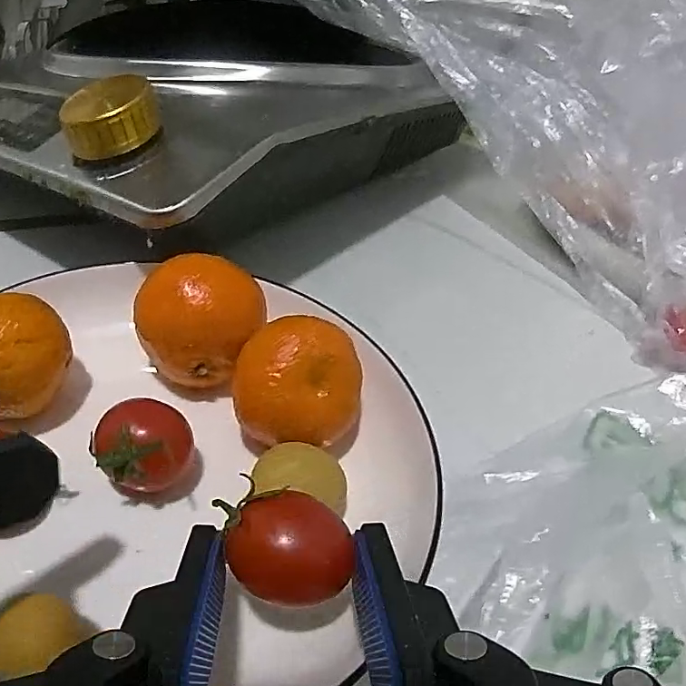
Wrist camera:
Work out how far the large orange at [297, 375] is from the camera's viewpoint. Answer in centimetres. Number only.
15.4
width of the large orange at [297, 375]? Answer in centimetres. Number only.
3.7
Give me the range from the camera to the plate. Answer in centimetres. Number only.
14.5
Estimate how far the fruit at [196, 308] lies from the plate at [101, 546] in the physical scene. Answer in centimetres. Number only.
7.6
